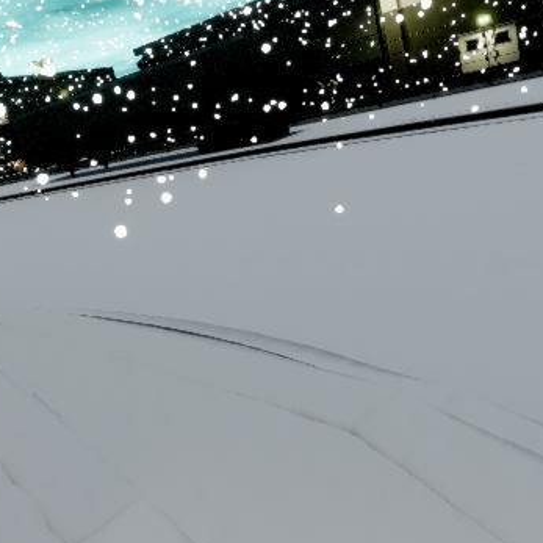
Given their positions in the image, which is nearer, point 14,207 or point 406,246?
point 406,246

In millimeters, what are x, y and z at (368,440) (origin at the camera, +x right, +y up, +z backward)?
(350, -632, -2083)

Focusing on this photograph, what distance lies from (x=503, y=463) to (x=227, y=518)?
94 cm

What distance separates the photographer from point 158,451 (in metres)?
2.26

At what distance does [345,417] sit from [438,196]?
481 centimetres

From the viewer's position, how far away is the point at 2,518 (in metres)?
2.01

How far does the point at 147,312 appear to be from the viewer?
183 inches

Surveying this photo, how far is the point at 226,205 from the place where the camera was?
29.5 ft

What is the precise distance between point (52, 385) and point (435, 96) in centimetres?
2060

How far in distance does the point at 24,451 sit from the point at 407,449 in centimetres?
174

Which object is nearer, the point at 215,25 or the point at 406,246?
the point at 406,246

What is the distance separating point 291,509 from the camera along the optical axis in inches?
73.0

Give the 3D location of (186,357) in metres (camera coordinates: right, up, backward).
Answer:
(-0.51, -0.49, -2.95)

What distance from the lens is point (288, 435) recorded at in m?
2.22

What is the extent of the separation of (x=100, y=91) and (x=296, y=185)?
1435 cm

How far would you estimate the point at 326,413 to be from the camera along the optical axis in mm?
2263

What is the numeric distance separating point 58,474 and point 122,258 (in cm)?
492

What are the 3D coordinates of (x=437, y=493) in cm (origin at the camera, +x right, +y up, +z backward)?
(52, -71, -182)

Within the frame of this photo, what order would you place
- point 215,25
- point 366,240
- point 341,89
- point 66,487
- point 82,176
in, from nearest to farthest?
point 66,487 → point 366,240 → point 82,176 → point 341,89 → point 215,25

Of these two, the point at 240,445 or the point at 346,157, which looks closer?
the point at 240,445

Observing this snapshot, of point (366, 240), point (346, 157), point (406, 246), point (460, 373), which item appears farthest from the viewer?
point (346, 157)

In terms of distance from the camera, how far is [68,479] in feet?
7.01

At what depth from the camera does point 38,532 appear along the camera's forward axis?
1927 mm
